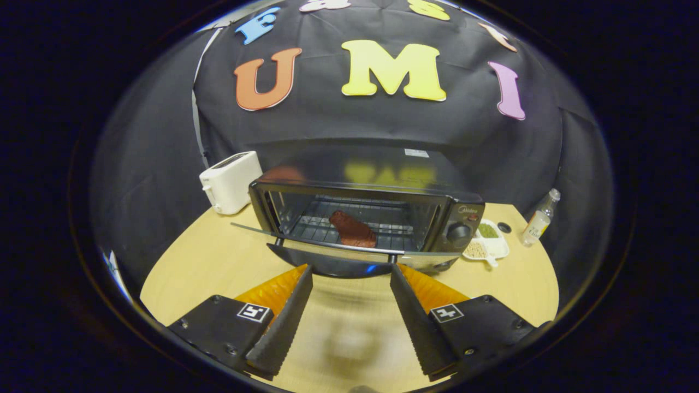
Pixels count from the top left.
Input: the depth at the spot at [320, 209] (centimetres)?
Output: 41.2
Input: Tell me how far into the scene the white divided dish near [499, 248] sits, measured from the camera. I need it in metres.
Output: 0.297
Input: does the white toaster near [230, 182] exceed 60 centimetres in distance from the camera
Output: No
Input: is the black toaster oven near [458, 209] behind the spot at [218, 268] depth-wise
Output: No
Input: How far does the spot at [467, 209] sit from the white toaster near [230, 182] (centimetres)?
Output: 56.4
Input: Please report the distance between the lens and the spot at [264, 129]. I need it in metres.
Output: 0.561
